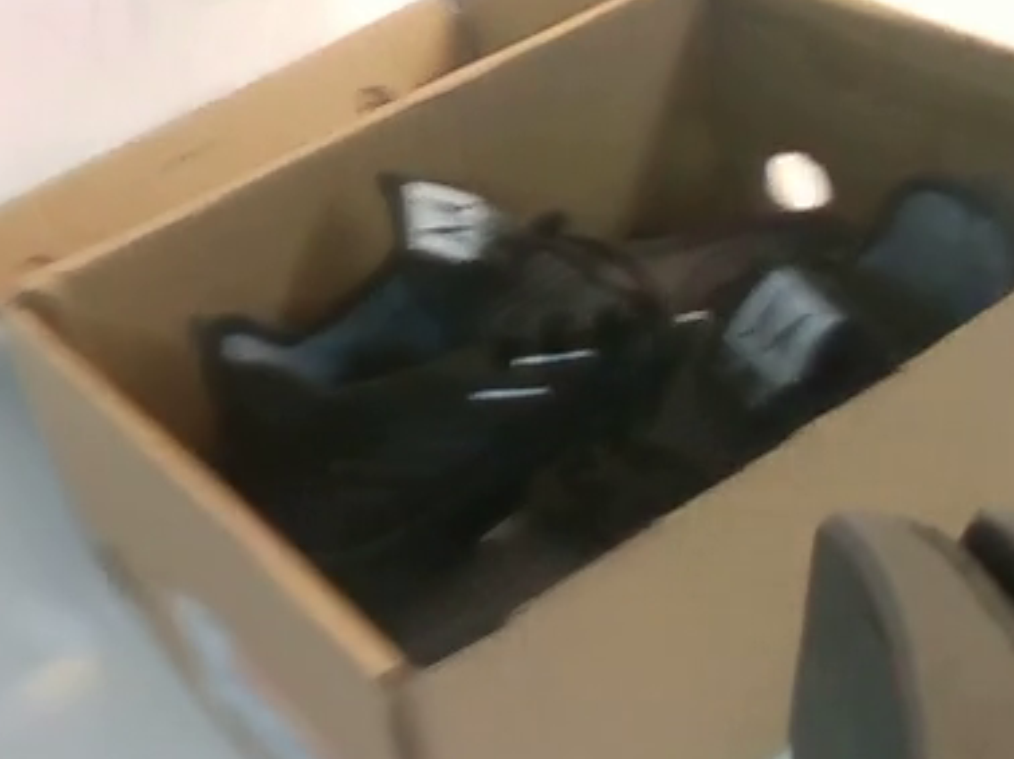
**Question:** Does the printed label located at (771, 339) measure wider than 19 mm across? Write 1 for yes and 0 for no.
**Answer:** 1

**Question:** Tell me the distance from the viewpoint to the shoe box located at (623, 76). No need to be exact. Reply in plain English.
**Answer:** The camera is 628 mm from the shoe box located at (623, 76).

